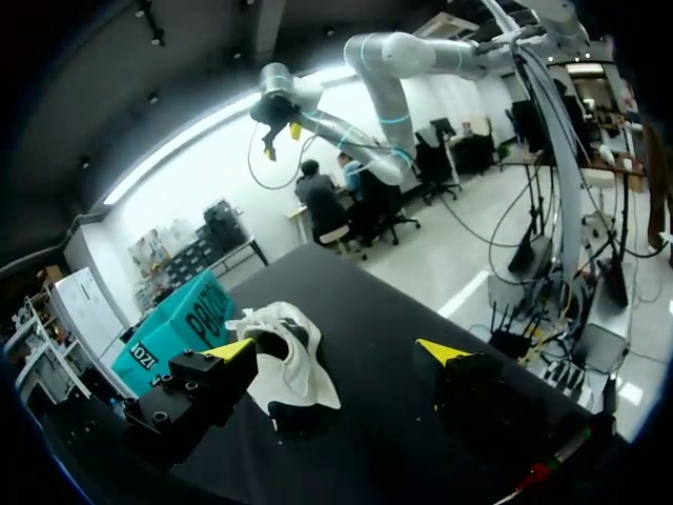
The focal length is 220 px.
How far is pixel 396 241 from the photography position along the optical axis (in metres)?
2.379

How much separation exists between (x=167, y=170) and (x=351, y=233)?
2.885m

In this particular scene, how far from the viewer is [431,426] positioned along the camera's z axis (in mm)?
153

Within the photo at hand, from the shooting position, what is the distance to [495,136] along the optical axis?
11.366ft

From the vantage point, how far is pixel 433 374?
0.254ft

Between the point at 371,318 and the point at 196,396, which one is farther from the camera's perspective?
the point at 371,318

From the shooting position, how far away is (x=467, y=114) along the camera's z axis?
3420mm

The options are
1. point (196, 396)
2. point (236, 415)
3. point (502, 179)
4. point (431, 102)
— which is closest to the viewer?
point (196, 396)

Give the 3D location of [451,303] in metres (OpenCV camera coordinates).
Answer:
(0.730, 0.290, 1.263)

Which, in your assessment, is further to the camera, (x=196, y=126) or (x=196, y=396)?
(x=196, y=126)

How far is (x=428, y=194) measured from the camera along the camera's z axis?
322.6 centimetres

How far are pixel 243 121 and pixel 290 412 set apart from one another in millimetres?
3546

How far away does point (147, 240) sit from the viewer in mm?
2512

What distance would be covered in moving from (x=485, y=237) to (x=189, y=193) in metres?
3.676

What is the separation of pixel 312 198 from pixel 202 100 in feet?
7.421

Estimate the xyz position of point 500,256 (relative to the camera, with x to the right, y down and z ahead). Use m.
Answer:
(1.253, -0.014, 1.376)

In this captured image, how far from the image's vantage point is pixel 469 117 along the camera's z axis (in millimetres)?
3161

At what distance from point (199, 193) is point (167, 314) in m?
2.683

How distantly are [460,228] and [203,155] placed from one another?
3.465m

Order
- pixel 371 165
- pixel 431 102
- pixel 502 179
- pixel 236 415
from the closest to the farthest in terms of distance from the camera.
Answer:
1. pixel 236 415
2. pixel 371 165
3. pixel 502 179
4. pixel 431 102

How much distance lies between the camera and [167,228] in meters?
2.478

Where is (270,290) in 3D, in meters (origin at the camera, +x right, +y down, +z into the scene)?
(-0.208, 0.103, 0.672)

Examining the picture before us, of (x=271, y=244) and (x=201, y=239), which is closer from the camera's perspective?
(x=201, y=239)
